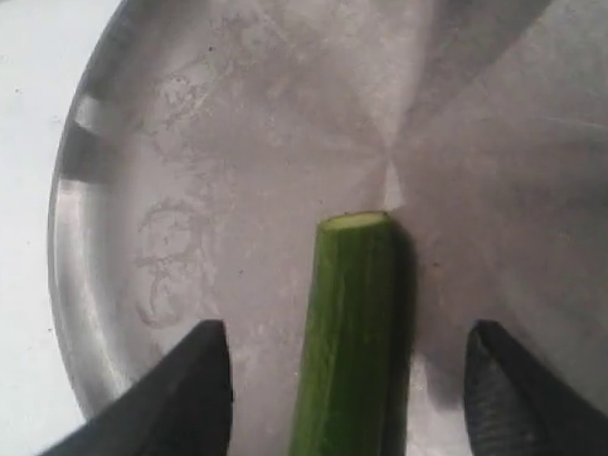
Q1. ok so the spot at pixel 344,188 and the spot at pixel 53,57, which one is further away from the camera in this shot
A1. The spot at pixel 53,57.

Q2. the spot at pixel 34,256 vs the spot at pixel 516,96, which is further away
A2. The spot at pixel 34,256.

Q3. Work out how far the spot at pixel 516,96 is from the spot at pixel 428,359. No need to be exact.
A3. 8 cm.

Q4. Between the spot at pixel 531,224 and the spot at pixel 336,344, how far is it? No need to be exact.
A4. 6 cm.

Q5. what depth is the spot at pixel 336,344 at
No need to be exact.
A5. 16 cm.

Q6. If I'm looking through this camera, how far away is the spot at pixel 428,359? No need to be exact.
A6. 18 cm.

